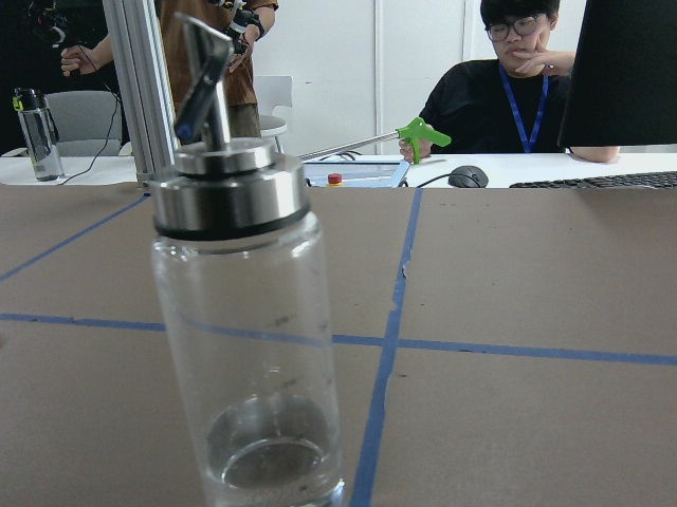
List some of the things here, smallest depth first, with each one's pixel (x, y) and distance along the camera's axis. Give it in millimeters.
1. clear water bottle: [238, 255]; 146 mm
2. black monitor: [623, 92]; 719 mm
3. black computer mouse: [470, 176]; 1040 mm
4. green air blow gun: [417, 129]; 1216 mm
5. clear water bottle: [36, 121]; 1237 mm
6. eyeglasses: [526, 25]; 1282 mm
7. blue lanyard: [528, 144]; 1368 mm

